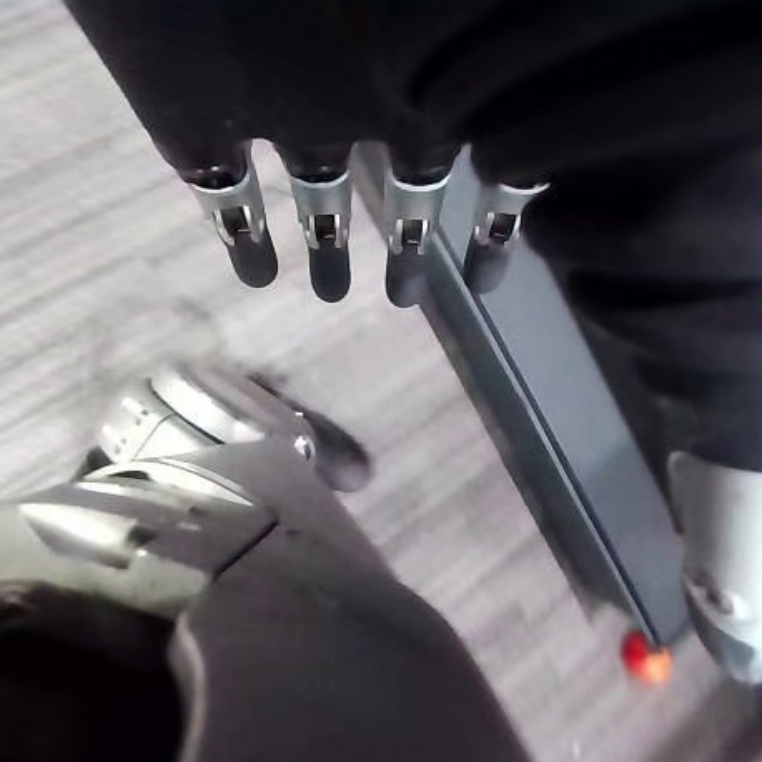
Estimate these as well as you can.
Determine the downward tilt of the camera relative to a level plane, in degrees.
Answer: 74
